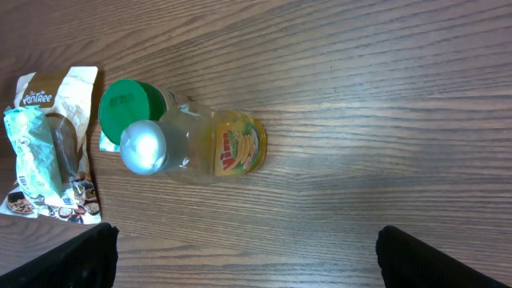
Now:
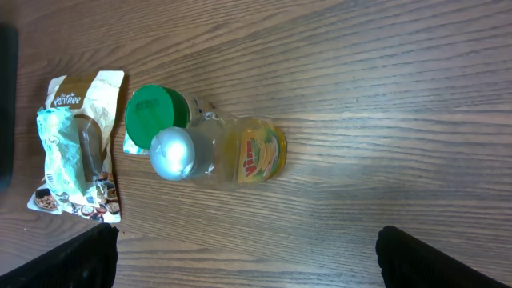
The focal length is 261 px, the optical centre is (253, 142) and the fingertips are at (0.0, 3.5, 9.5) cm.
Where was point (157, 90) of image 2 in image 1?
[131, 85]
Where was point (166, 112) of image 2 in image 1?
[141, 107]
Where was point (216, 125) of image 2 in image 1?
[190, 117]
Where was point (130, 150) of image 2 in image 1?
[106, 147]
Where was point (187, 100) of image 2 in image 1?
[164, 94]
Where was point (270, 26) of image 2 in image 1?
[247, 18]
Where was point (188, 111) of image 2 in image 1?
[165, 106]
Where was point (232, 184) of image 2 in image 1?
[209, 177]
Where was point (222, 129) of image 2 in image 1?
[197, 122]
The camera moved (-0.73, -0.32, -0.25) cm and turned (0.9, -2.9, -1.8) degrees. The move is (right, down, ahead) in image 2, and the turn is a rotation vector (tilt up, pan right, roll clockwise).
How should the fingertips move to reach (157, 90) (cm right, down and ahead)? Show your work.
Match in image 1: (131, 85)
Lens distortion: small
Without the rotation = (131, 85) rotated by (-0.9, 2.9, 1.8) degrees = (149, 87)
Shift in x = 149 − 157 = -8 px, too small to triangulate
Depth ≈ 25.3 cm
Right of the camera = (x − centre x) × depth ÷ focal length = (157 − 253) × 25.3 ÷ 261 = -9.3 cm
Down from the camera = (y − centre y) × depth ÷ focal length = (90 − 142) × 25.3 ÷ 261 = -5.0 cm
Offset = (right, down, depth) − fingertips = (-9.3, -5.0, 25.3) − (0.0, 3.5, 9.5) = (-9.3, -8.5, 15.8) cm
Is that point where the fingertips would close? no
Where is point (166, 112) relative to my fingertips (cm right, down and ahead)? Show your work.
Match in image 1: (141, 107)
Lens distortion: small
Without the rotation = (141, 107) rotated by (-0.9, 2.9, 1.8) degrees = (158, 109)
Shift in x = 158 − 166 = -8 px, too small to triangulate
Depth ≈ 24.8 cm
Right of the camera = (x − centre x) × depth ÷ focal length = (166 − 253) × 24.8 ÷ 261 = -8.3 cm
Down from the camera = (y − centre y) × depth ÷ focal length = (112 − 142) × 24.8 ÷ 261 = -2.9 cm
Offset = (right, down, depth) − fingertips = (-8.3, -2.9, 24.8) − (0.0, 3.5, 9.5) = (-8.3, -6.4, 15.3) cm
Is that point where the fingertips would close? no
